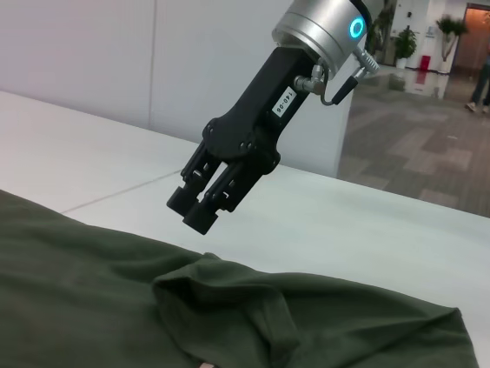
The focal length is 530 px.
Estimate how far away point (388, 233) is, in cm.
70.7
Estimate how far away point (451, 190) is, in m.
3.805
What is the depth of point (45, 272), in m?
0.484
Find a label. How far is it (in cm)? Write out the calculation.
Pixel: (281, 106)
Opposite edges: (276, 113), (292, 90)
Size in the image = sqrt((292 - 276)**2 + (113 - 90)**2) = 28 px
True size ~ 2.4 cm
Distance from the camera = focal length * true size / size in the image = 530 * 2.4 / 28 = 45.4 cm
